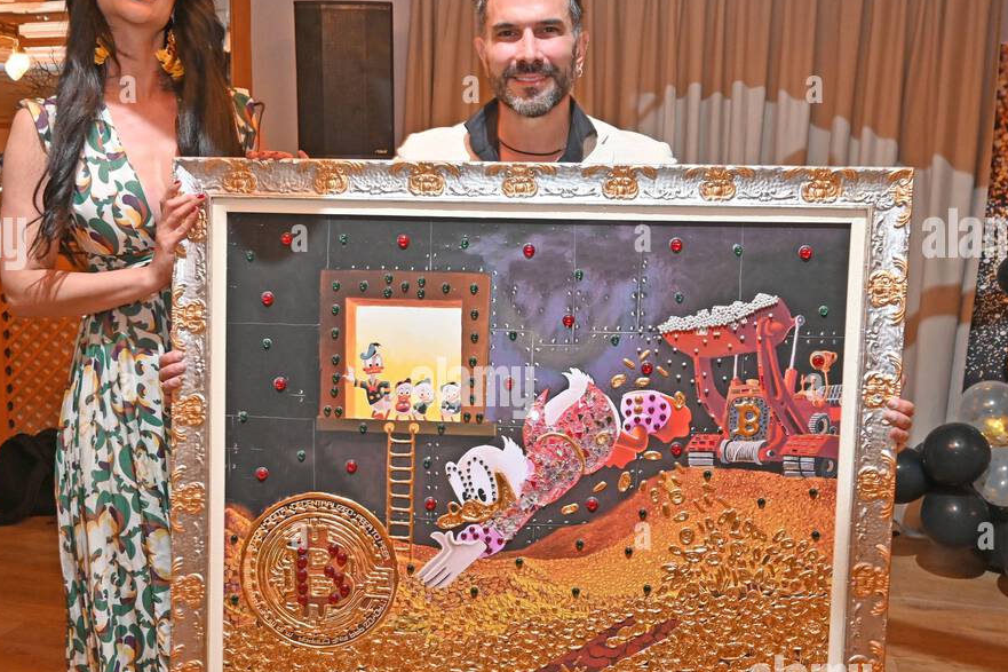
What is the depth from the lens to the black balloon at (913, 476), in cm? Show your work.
Opposite edges: (911, 448), (911, 503)
Real span across the line of sight ~ 22.9 cm
Span in the image = 503 - 448 = 55 px
Focal length ~ 980 px
Distance = focal length * real span / span in the image = 980 * 22.9 / 55 = 408.0 cm
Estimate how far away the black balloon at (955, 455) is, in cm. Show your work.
Opposite edges: (920, 454), (991, 454)
Real span across the line of sight ~ 28.8 cm
Span in the image = 991 - 920 = 71 px
Distance = focal length * real span / span in the image = 980 * 28.8 / 71 = 397.5 cm
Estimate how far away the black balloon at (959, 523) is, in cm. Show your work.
Opposite edges: (920, 518), (989, 518)
Real span across the line of sight ~ 28.6 cm
Span in the image = 989 - 920 = 69 px
Distance = focal length * real span / span in the image = 980 * 28.6 / 69 = 406.2 cm
